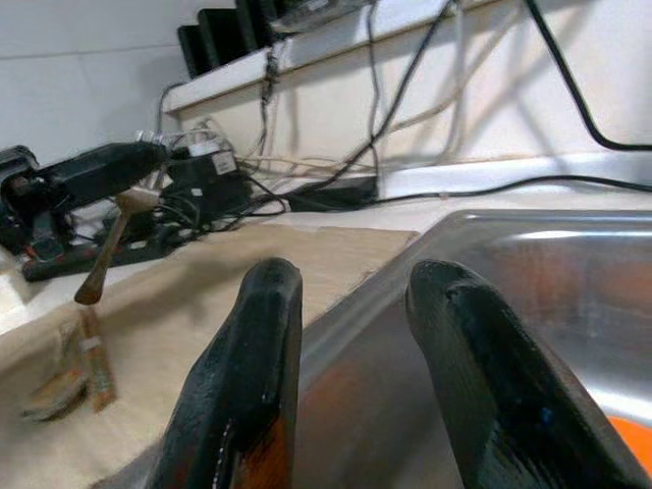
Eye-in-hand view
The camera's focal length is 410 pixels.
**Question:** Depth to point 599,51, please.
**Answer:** 15 inches.

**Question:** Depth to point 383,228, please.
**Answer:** 18 inches.

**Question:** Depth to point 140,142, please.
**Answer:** 11 inches.

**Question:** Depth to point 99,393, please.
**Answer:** 11 inches.

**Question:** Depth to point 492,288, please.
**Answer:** 3 inches.

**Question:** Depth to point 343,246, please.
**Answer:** 17 inches.

